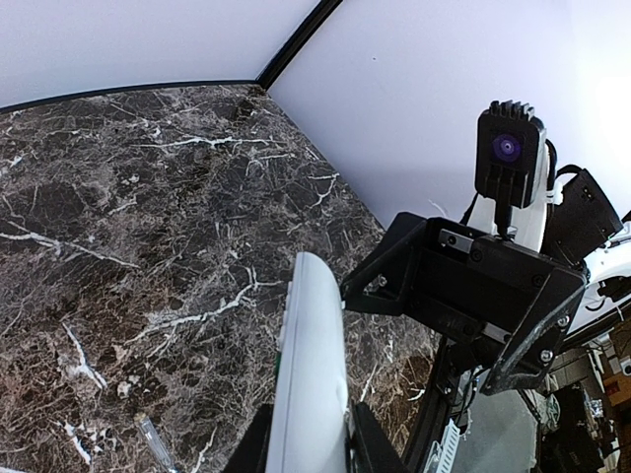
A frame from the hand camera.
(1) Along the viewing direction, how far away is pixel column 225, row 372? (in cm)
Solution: Its depth is about 33.5 cm.
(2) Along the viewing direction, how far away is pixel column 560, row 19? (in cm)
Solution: Its depth is about 44.7 cm.
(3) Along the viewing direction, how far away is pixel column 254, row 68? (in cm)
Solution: Its depth is about 74.8 cm.
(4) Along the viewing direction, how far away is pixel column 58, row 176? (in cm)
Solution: Its depth is about 31.6 cm.
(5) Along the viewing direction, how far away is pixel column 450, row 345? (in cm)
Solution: Its depth is about 62.9 cm.
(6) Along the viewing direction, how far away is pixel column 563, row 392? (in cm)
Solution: Its depth is about 270.1 cm.
